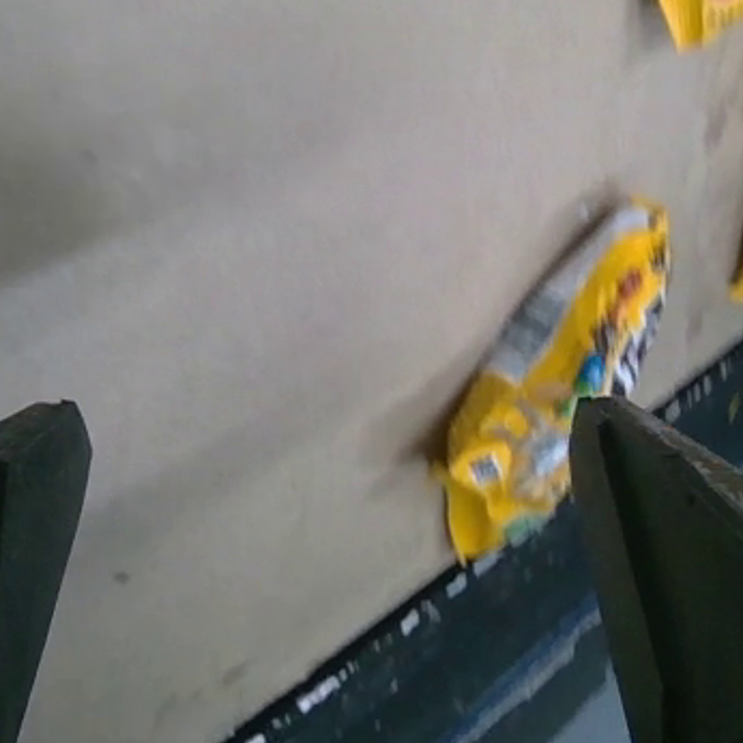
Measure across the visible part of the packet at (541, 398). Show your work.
Physical span: about 11.8 cm
Edges: (452, 542), (661, 209)
Span in pixels = sqrt((661 - 452)^2 + (542 - 209)^2) = 393 px
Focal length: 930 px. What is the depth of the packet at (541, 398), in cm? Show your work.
Depth = focal length * physical span / span in pixels = 930 * 11.8 / 393 = 27.9 cm
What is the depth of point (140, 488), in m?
0.194
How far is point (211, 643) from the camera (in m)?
0.222
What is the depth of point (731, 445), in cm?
41.2
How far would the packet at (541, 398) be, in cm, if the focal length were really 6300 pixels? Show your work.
Depth = focal length * physical span / span in pixels = 6300 * 11.8 / 393 = 189.2 cm
